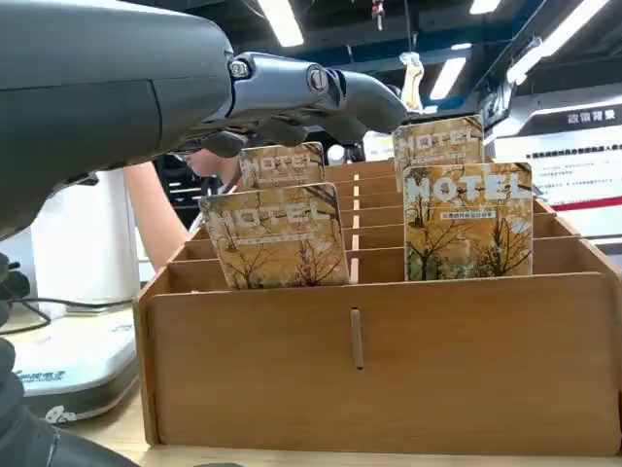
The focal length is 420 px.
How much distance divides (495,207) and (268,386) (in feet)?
0.411

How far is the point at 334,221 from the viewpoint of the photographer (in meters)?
0.162

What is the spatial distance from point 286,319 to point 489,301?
0.081 meters

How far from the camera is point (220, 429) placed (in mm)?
186

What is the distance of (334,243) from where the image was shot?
168 millimetres

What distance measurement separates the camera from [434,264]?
190mm

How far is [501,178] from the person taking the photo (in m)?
0.181

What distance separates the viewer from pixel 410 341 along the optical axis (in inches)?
6.68

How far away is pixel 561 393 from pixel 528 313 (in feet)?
0.109

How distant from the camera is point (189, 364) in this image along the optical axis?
0.186m

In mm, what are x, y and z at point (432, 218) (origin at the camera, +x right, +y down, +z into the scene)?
(54, -7, 188)

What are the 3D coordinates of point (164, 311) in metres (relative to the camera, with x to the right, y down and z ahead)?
(-0.067, 0.036, 0.187)

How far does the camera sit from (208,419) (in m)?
0.186

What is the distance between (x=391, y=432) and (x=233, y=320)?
8.1 cm

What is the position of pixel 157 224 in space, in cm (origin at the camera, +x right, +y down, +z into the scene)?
(-25.7, -1.5, 68.9)

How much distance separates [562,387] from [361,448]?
8.3 cm

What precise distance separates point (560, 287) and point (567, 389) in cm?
4.0

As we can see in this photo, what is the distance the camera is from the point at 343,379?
175 mm
